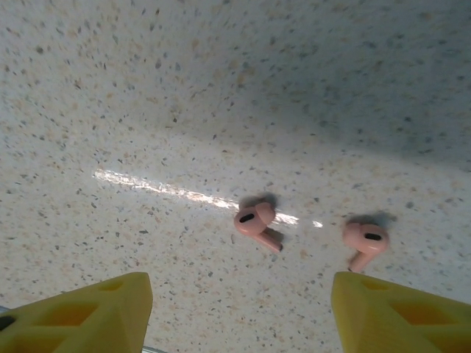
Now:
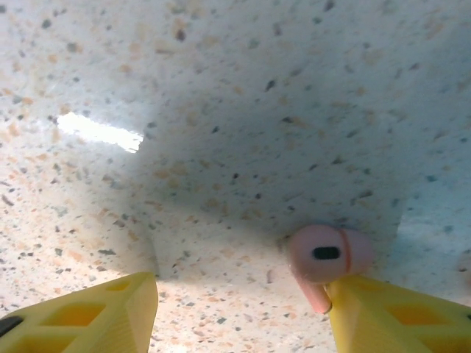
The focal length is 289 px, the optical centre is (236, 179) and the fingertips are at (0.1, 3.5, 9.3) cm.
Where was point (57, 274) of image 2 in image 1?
[115, 250]
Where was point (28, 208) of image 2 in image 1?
[103, 208]
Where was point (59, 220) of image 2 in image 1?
[119, 214]
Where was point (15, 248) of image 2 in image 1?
[94, 234]
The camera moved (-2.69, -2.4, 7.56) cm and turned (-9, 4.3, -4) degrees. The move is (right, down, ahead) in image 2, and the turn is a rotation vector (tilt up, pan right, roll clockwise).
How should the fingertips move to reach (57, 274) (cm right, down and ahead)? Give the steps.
In image 1: (115, 250)
Lens distortion: small
With the camera's turn undone = (115, 250) rotated by (9, -4.3, 4) degrees = (89, 196)
Disparity in y = 196 − 274 = -78 px
Pixels from centre = 196 − 179 = 17 px
Depth = (focal length × move down − pixels from centre × move ahead) / disparity = (289 × (-2.4) − 17 × 7.56) / (-78) = (-693.6 − 128.52) / (-78) = -822.12 / (-78) = 10.5 cm
Right of the camera = (x − centre x) × depth / focal length = (57 − 236) × 10.5 / 289 = -6.5 cm
Down from the camera = (y − centre y) × depth / focal length = (274 − 179) × 10.5 / 289 = 3.5 cm
From the fingertips = (right, down, depth) − fingertips = (-6.5, 3.5, 10.5) − (0.1, 3.5, 9.3) = (-6.6, 0.0, 1.2) cm
Between the fingers? no
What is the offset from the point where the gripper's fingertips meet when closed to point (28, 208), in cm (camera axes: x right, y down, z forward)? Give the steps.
In image 1: (103, 208)
Lens distortion: small
With the camera's turn undone = (103, 208) rotated by (9, -4.3, 4) degrees = (76, 152)
Disparity in y = 152 − 208 = -56 px
Pixels from centre = 152 − 179 = -27 px
Depth = (focal length × move down − pixels from centre × move ahead) / disparity = (289 × (-2.4) − (-27) × 7.56) / (-56) = (-693.6 − (-204.12)) / (-56) = -489.48 / (-56) = 8.7 cm
Right of the camera = (x − centre x) × depth / focal length = (28 − 236) × 8.7 / 289 = -6.3 cm
Down from the camera = (y − centre y) × depth / focal length = (208 − 179) × 8.7 / 289 = 0.9 cm
From the fingertips = (right, down, depth) − fingertips = (-6.3, 0.9, 8.7) − (0.1, 3.5, 9.3) = (-6.4, -2.6, -0.6) cm
Between the fingers? no
